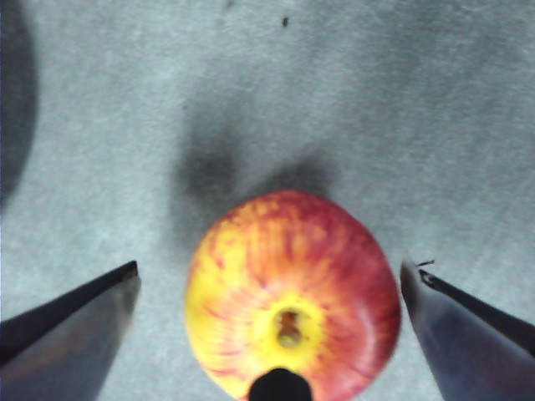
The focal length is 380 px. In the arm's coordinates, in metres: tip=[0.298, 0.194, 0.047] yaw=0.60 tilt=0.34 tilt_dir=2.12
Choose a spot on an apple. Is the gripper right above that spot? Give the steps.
Apple: at (292, 288)
Spot straight below the gripper: (273, 272)
Offset right in the image ≈ 0.005 m
Offset up in the image ≈ 0.002 m
Image right, in the arm's axes = (cos(yaw), sin(yaw)) = (cos(0.60), sin(0.60)) = (0.825, 0.565)
Image up, in the arm's axes = (-sin(yaw), cos(yaw)) = (-0.565, 0.825)
Move = offset right × image right + offset up × image up = 0.005 × (0.825, 0.565) + 0.002 × (-0.565, 0.825) = (0.003, 0.004) m
New position = tip + move = (0.298, 0.194) + (0.003, 0.004) = (0.301, 0.198) m
Length of the move = √(0.003² + 0.004²) = 0.005 m
Lined up (within 0.02 m)? 0.005 < 0.02, so yes
